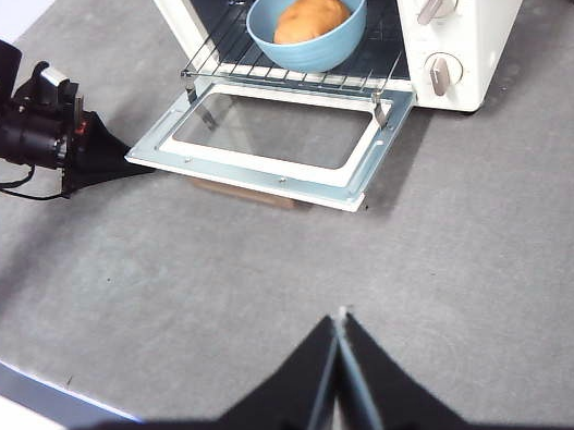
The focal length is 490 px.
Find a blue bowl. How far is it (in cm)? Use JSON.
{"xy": [315, 56], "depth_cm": 45.4}
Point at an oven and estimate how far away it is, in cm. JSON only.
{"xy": [254, 124], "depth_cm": 61.8}
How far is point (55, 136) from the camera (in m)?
0.505
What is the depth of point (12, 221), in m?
0.620
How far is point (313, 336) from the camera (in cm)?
11.3
